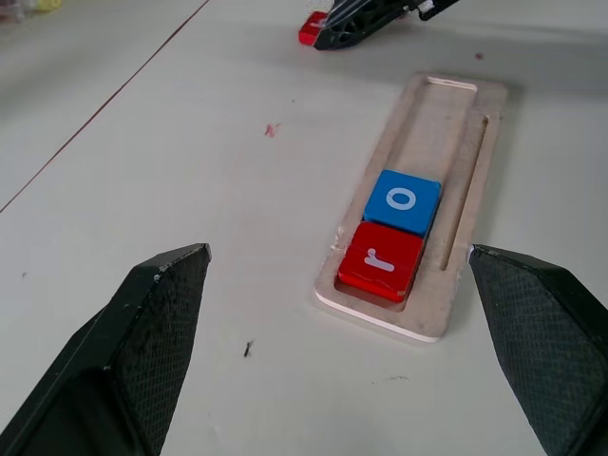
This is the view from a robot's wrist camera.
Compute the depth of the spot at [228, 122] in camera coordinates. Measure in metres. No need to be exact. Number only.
0.24

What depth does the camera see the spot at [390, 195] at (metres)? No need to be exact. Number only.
0.18

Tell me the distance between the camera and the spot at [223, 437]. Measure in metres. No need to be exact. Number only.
0.14

